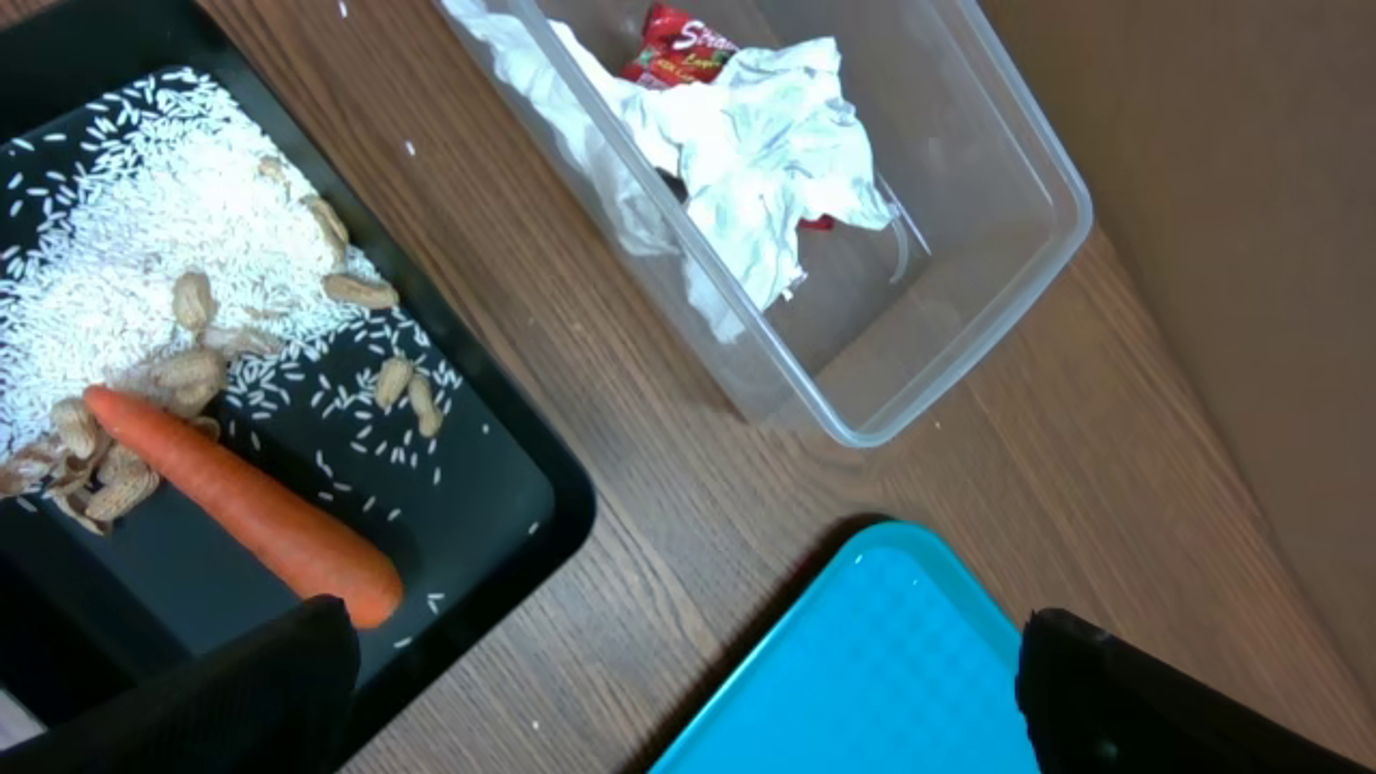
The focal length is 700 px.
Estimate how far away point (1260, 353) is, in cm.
44.3
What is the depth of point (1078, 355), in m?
0.459
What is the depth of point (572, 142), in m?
0.318
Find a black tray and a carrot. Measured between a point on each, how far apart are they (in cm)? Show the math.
Black tray: at (121, 603), depth: about 26.3 cm
Carrot: at (312, 551), depth: about 26.4 cm
Gap across the image: about 7.6 cm
Depth gap = 26.4 - 26.3 = 0.1 cm
Distance = sqrt(gap across the image^2 + depth gap^2) = sqrt(7.6^2 + 0.1^2) = 7.6 cm
